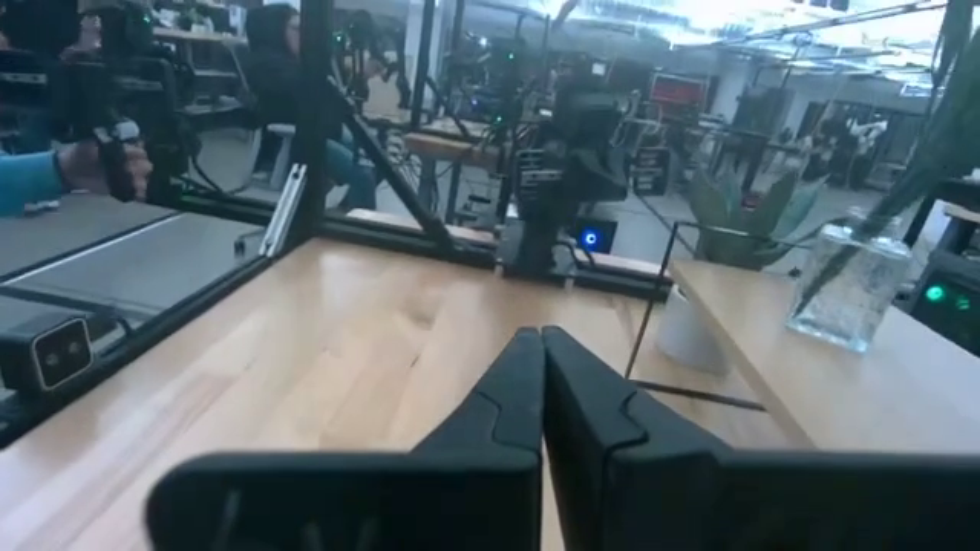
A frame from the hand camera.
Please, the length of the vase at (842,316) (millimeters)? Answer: 75 mm end to end.
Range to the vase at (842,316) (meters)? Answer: About 0.329 m from the camera.
